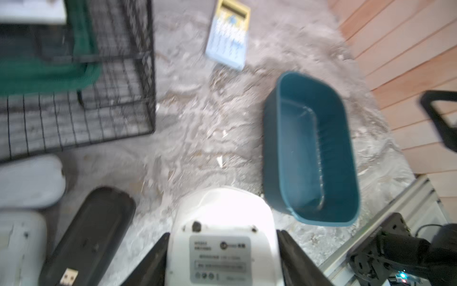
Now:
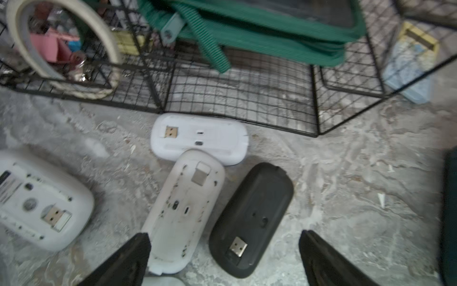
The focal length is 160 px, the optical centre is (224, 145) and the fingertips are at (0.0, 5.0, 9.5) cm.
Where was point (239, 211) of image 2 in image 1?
[65, 248]
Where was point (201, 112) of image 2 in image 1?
[9, 156]
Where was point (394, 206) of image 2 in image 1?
[230, 162]
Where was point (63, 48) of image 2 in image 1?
out of view
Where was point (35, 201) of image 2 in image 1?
out of view
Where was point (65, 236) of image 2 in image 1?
out of view
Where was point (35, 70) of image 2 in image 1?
out of view
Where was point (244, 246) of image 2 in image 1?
[75, 274]
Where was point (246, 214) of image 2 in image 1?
[74, 247]
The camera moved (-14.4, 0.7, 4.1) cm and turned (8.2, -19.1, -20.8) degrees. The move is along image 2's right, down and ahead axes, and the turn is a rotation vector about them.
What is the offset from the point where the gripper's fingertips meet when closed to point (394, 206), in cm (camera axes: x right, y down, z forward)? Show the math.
Match in image 1: (230, 162)
Lens distortion: small
Without the rotation = (230, 162) rotated by (-8.2, 19.1, 20.8) degrees = (274, 199)
Shift in x = 274 - 394 = -120 px
Pixels from centre = 274 - 224 = 50 px
Depth = (focal length * move right - pixels from centre * move ahead) / shift = (160 * (-14.4) - 50 * 4.1) / (-120) = (-2304 - 205) / (-120) = -2509 / (-120) = 20.9 cm
Right of the camera ≈ 22.2 cm
Down from the camera ≈ 7.4 cm
From the fingertips = (right, down, depth) - fingertips = (22.2, 7.4, 20.9) - (0.0, 5.0, 9.5) = (22.2, 2.4, 11.4) cm
Is that point where the fingertips would close? no
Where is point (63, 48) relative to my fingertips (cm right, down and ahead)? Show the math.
Match in image 1: out of view, so can't triangulate
Estimated depth ≈ 18.3 cm
Right of the camera ≈ -18.4 cm
Down from the camera ≈ -10.5 cm
From the fingertips = (right, down, depth) - fingertips = (-18.4, -10.5, 18.3) - (0.0, 5.0, 9.5) = (-18.4, -15.5, 8.8) cm
Is that point where the fingertips would close? no
